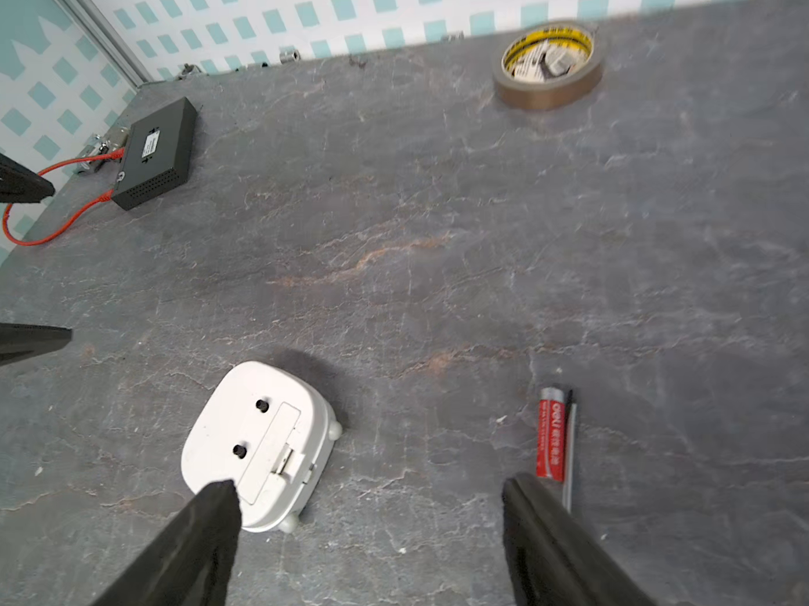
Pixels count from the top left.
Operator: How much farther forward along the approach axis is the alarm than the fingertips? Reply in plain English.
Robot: Estimated 0.124 m.
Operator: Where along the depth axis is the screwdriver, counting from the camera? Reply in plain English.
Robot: Somewhere near 0.228 m.
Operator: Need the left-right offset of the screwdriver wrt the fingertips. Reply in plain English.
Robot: Around 0.116 m right.
